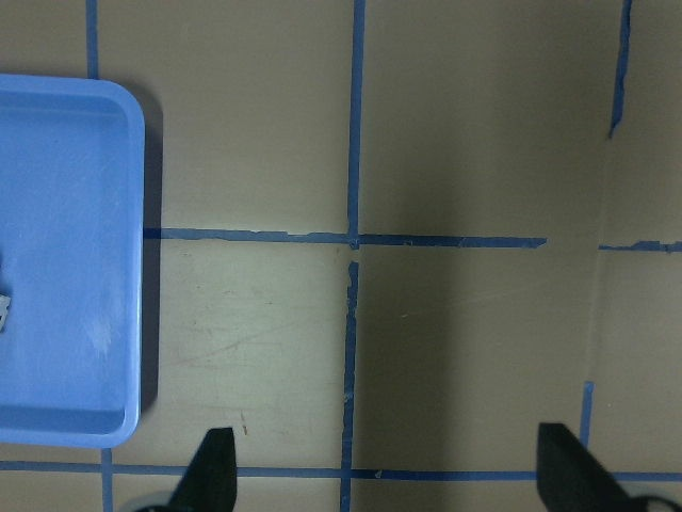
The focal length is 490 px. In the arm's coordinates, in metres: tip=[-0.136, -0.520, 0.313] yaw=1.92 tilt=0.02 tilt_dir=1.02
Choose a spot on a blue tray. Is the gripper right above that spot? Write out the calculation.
Blue tray: pixel (71, 132)
Where the gripper would land: (352, 277)
Error right in the picture: about -0.256 m
Error up in the picture: about 0.137 m
Picture right, in the arm's axes = (cos(yaw), sin(yaw)) = (cos(1.92), sin(1.92)) = (-0.342, 0.940)
Picture up, in the arm's axes = (-sin(yaw), cos(yaw)) = (-0.940, -0.342)
Move = error right * picture right + error up * picture up = -0.256 * (-0.342, 0.940) + 0.137 * (-0.940, -0.342) = (-0.041, -0.287) m
Goal = tip + move = (-0.136, -0.520) + (-0.041, -0.287) = (-0.177, -0.807) m
Length of the move = sqrt((-0.041)^2 + (-0.287)^2) = 0.290 m
Lined up (within 0.02 m)? 0.290 >= 0.02, so no
